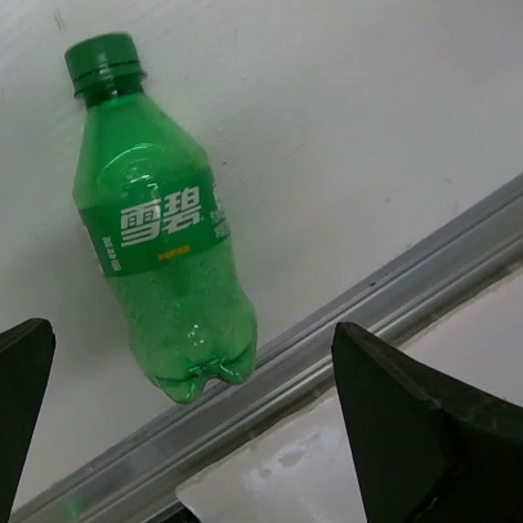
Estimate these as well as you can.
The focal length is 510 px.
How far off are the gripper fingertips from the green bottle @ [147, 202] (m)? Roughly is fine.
0.07 m

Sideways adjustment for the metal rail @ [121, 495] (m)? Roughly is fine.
left 0.05 m

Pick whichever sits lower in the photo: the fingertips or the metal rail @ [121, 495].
the metal rail @ [121, 495]

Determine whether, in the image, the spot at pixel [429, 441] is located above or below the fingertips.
below

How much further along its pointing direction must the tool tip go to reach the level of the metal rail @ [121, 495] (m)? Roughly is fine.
0.02 m

